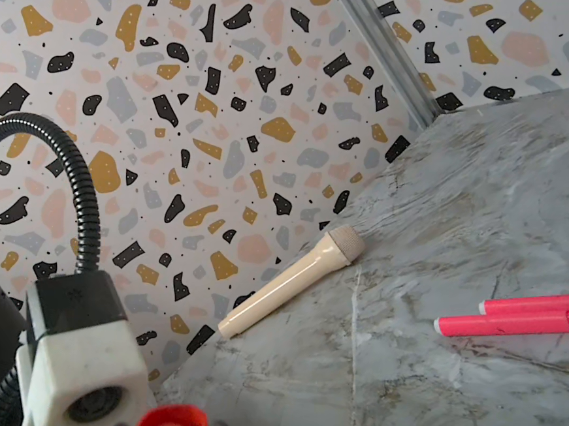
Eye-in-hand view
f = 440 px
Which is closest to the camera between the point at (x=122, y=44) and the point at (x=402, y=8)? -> the point at (x=122, y=44)
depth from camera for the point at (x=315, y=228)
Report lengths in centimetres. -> 85.0cm
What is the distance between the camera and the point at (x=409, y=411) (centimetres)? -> 40.9cm
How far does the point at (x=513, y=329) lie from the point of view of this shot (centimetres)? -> 41.6cm
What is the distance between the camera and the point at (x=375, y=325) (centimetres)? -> 51.5cm
